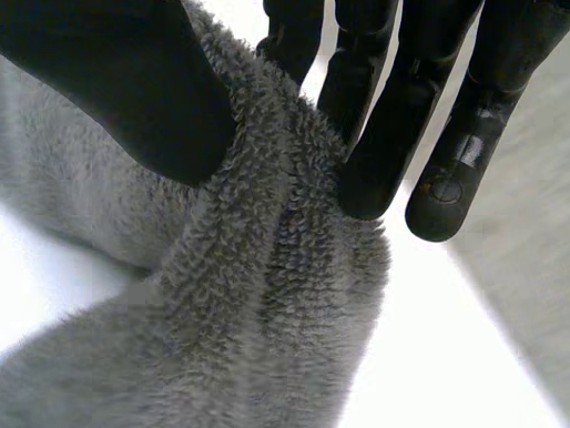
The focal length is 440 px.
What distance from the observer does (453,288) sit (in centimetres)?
65.2

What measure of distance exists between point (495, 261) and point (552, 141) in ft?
0.63

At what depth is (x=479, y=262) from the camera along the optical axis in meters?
0.68

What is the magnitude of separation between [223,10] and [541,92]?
0.49 m

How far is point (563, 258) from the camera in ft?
1.98

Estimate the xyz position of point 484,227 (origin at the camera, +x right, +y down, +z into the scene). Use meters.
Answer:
(0.311, 0.022, 0.669)

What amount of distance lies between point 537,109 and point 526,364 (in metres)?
0.38

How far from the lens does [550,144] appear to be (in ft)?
1.96

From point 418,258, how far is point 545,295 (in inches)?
7.54

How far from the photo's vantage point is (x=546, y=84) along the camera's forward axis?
594mm

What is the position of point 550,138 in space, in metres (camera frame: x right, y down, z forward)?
(0.371, -0.106, 0.597)

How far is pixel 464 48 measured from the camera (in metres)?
0.66

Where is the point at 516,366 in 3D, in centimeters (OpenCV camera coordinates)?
(34.6, 22.8, 63.0)

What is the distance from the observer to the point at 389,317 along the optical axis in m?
0.55

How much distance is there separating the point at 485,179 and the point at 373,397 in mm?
384

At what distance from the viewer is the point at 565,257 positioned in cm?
60.1

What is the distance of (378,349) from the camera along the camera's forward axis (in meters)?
0.51
